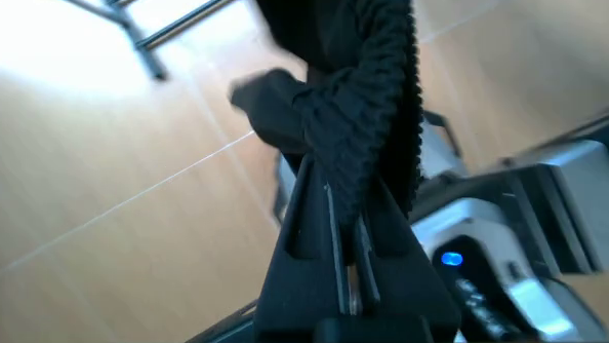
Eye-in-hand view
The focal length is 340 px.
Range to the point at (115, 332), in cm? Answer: around 134.3 cm
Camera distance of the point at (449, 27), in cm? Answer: around 116.8 cm
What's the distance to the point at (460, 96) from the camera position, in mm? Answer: around 1218 mm
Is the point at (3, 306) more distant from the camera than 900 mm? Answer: yes
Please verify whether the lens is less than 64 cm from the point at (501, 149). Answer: no
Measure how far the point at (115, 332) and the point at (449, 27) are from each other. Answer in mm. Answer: around 1731 mm
